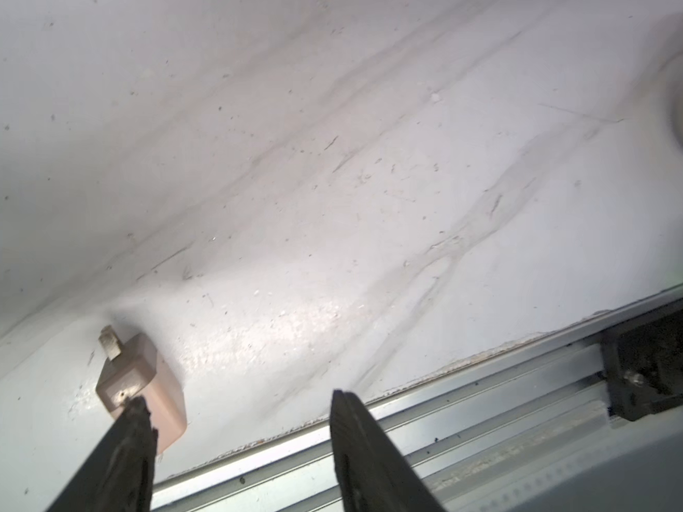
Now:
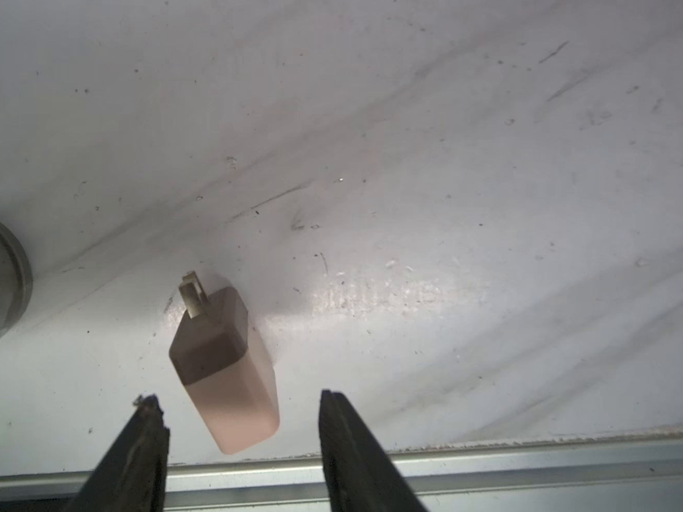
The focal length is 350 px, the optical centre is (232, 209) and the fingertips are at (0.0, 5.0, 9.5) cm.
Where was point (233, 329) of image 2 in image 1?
[146, 363]
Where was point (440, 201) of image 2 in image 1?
[281, 243]
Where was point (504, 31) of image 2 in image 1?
[301, 132]
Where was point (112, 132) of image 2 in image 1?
[30, 227]
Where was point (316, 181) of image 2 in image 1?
[196, 242]
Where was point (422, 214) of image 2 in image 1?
[271, 254]
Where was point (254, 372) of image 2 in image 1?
[168, 397]
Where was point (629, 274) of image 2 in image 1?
[402, 272]
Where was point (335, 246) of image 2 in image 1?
[216, 287]
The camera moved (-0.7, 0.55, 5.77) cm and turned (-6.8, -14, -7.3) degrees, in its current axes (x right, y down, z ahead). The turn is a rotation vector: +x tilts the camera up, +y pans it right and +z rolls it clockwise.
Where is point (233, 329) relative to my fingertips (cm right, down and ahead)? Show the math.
Match in image 1: (146, 363)
Lens distortion: small, but non-square pixels can throw off triangulation
Depth by eye ≈ 12.6 cm
Right of the camera ≈ 0.0 cm
Down from the camera ≈ 4.1 cm
Offset = (right, down, depth) - fingertips = (0.0, 4.1, 12.6) - (0.0, 5.0, 9.5) = (0.0, -0.9, 3.1) cm
Is that point where the fingertips would close? no
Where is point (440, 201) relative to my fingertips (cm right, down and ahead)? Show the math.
Match in image 1: (281, 243)
Lens distortion: small
Without the rotation = (281, 243) rotated by (6.8, 14, 7.3) degrees = (370, 214)
Shift in x = 370 - 440 = -70 px
Pixels from centre = 370 - 232 = 138 px
Depth = (focal length * move right - pixels from centre * move ahead) / shift = (350 * (-0.7) - 138 * 5.77) / (-70) = (-245 - 796.26) / (-70) = -1041.26 / (-70) = 14.9 cm
Right of the camera = (x - centre x) * depth / focal length = (440 - 232) * 14.9 / 350 = 8.9 cm
Down from the camera = (y - centre y) * depth / focal length = (201 - 209) * 14.9 / 350 = -0.3 cm
Offset = (right, down, depth) - fingertips = (8.9, -0.3, 14.9) - (0.0, 5.0, 9.5) = (8.9, -5.3, 5.4) cm
Is that point where the fingertips would close? no
